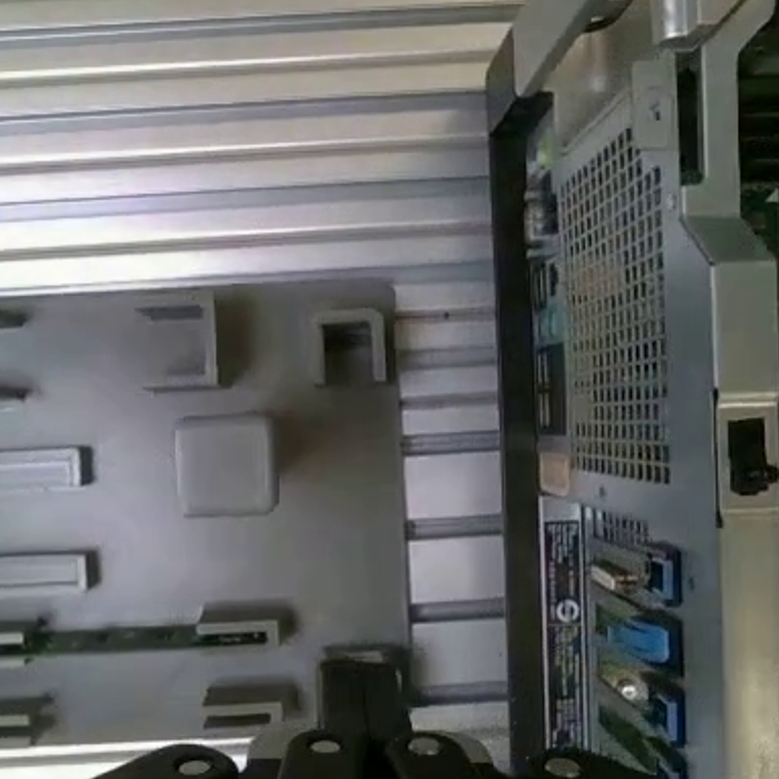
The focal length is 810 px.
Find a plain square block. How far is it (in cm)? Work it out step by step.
Pixel: (223, 451)
Opposite edges: (224, 417), (227, 515)
Size in pixels = √((227 - 224)² + (515 - 417)²) = 98 px
Real size ≈ 2.8 cm
Depth = focal length · real size / size in pixels = 810 · 2.8 / 98 = 23.1 cm
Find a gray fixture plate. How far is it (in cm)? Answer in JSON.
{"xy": [323, 557], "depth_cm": 36.9}
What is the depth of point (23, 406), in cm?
36.6
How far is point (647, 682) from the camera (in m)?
0.250
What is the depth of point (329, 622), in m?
0.369
